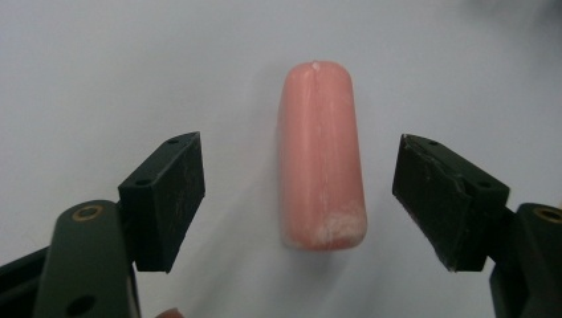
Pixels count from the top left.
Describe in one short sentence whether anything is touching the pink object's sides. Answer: Nothing is touching the sides of the pink object.
How far away does the pink block at (321, 159) sit from the point where this was shot? Answer: 11.0 cm
Let me check the distance from the pink block at (321, 159) to the spot at (146, 244). Answer: 6.5 cm
Range to the spot at (247, 23)? Answer: 18.8 cm
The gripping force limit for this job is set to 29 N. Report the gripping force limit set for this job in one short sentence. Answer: The gripping force limit is 29 N.
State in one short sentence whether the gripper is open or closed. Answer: The gripper is open.
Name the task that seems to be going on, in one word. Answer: Grasping
